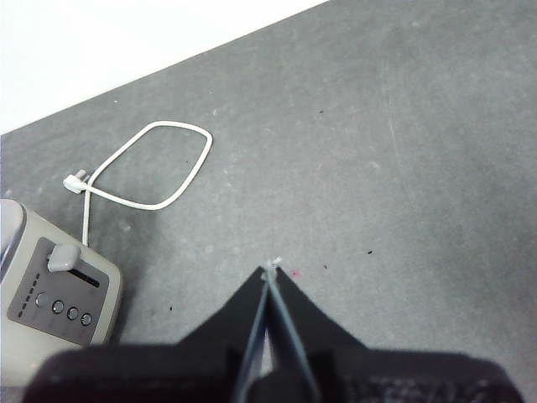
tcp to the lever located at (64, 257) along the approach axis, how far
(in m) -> 0.210 m.
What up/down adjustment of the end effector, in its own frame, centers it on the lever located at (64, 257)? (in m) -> Down 0.113 m.
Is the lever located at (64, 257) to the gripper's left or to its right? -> Left.
